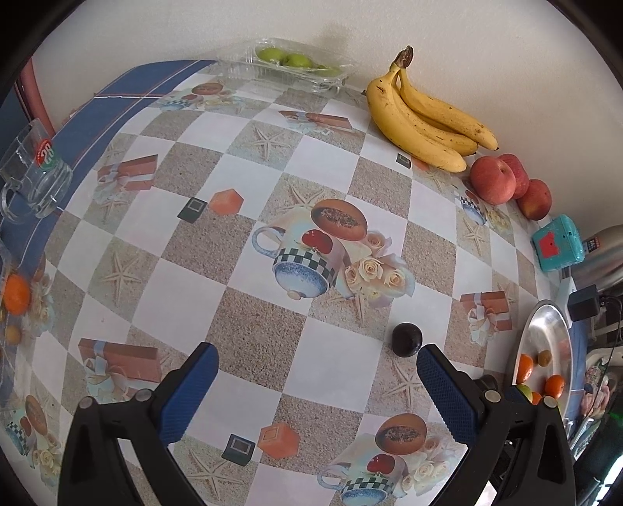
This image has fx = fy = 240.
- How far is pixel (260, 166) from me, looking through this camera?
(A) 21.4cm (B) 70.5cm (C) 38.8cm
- A
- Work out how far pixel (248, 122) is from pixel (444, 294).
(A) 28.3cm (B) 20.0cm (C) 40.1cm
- A
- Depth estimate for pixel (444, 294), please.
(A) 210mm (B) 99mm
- A
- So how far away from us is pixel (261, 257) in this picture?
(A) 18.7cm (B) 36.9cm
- A
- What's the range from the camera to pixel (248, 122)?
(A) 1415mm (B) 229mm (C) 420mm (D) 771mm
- B
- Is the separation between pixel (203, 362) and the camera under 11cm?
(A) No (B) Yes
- B
